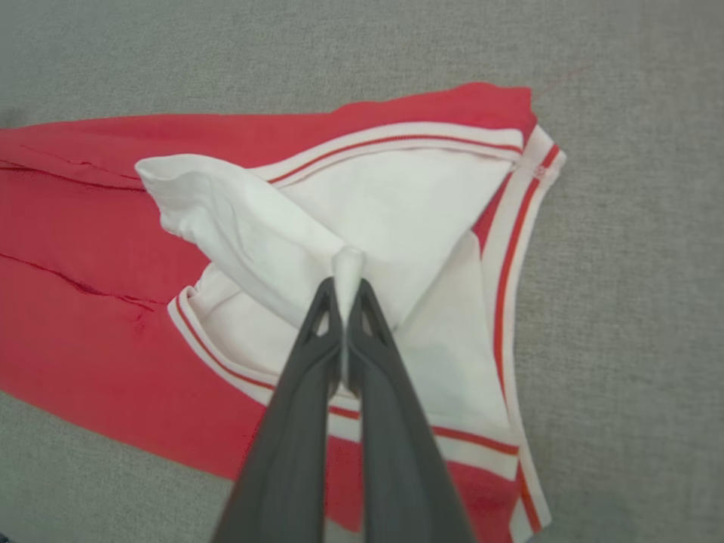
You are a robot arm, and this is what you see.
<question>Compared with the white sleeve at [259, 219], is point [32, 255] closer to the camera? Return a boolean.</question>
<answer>False</answer>
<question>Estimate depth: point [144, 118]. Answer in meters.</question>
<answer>About 0.209 m from the camera.</answer>
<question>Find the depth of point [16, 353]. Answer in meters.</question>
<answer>0.194 m or so.</answer>
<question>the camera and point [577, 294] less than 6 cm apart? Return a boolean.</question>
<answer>False</answer>
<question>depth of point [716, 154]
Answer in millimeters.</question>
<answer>Approximately 150 mm.</answer>
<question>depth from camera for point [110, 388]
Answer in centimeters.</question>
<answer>Approximately 17.6 cm.</answer>
